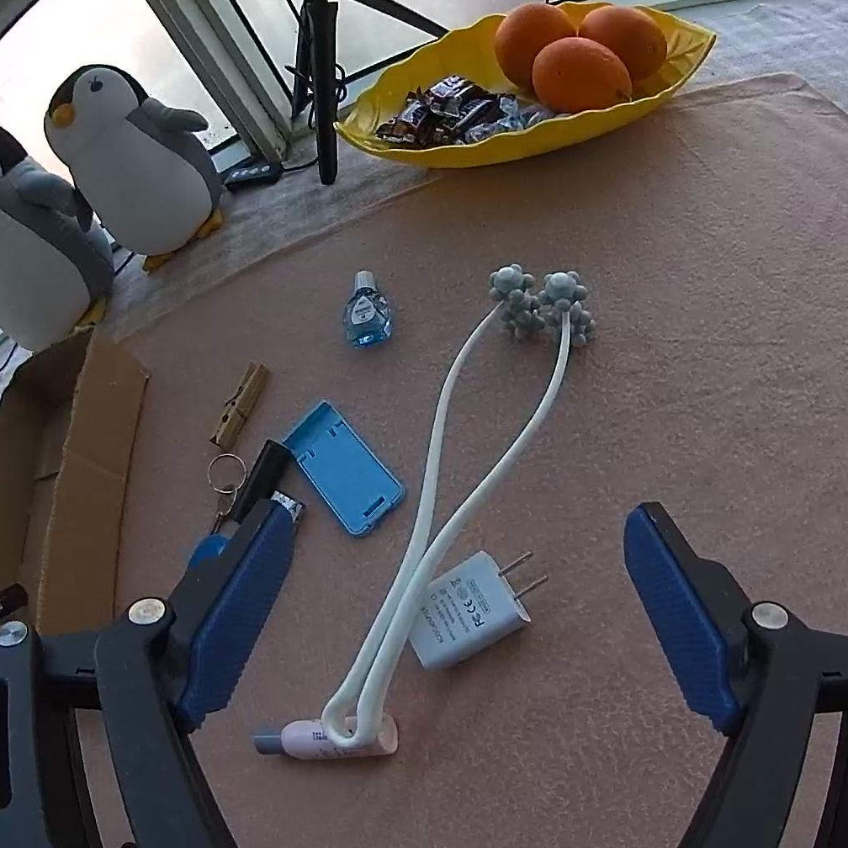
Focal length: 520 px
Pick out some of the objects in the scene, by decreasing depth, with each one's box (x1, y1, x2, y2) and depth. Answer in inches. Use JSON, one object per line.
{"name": "yellow leaf-shaped bowl", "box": [336, 2, 716, 168], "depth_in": 16.2}
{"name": "penguin plush toy", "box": [45, 66, 224, 271], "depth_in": 14.6}
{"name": "orange fruit", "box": [493, 3, 576, 92], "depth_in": 14.1}
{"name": "orange fruit", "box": [579, 5, 667, 82], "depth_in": 12.7}
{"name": "orange fruit", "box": [532, 37, 632, 113], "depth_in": 12.3}
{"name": "wooden clothespin", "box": [210, 363, 270, 452], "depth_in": 12.1}
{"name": "blue bottle", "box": [343, 271, 392, 347], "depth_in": 11.9}
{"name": "blue plastic case", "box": [284, 401, 405, 537], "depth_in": 10.3}
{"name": "white power adapter", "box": [409, 551, 547, 670], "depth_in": 7.8}
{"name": "white massager", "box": [321, 264, 596, 750], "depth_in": 7.5}
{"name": "pink tube", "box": [253, 713, 398, 760], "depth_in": 7.3}

